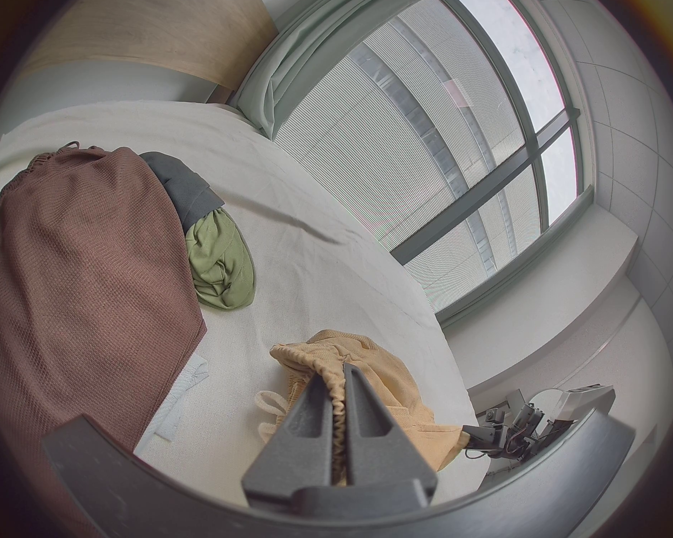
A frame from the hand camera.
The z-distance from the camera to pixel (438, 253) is 58.3 inches.
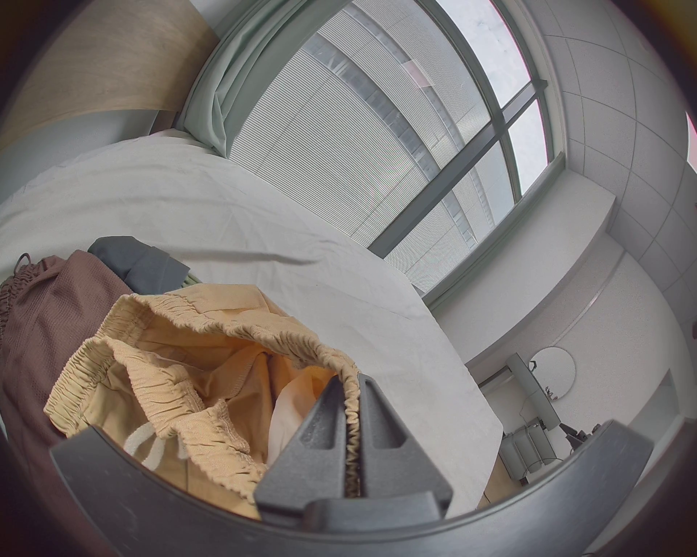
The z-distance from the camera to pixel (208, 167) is 21.5 inches.
